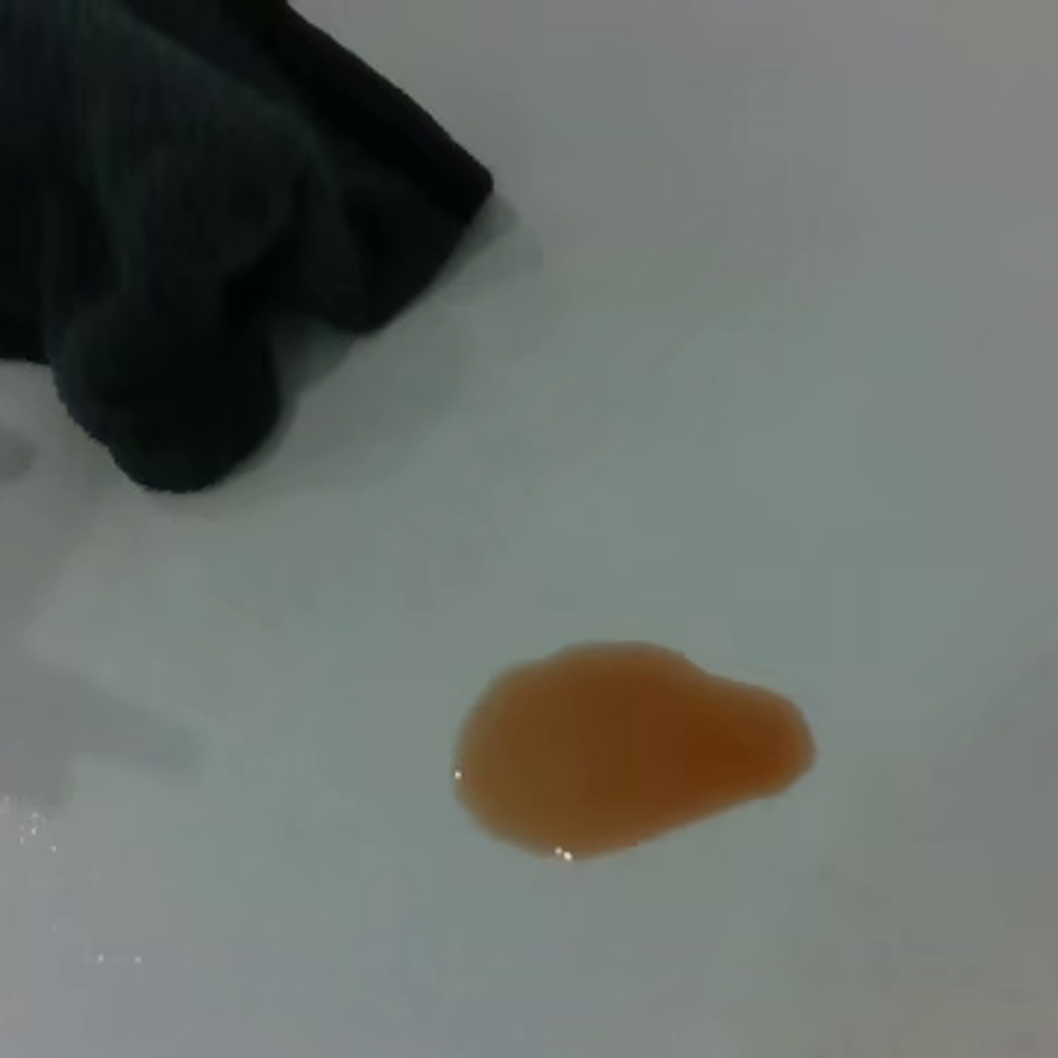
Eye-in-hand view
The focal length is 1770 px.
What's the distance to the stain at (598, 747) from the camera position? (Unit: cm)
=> About 25.0 cm.
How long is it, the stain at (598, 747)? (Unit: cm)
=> About 4.5 cm.
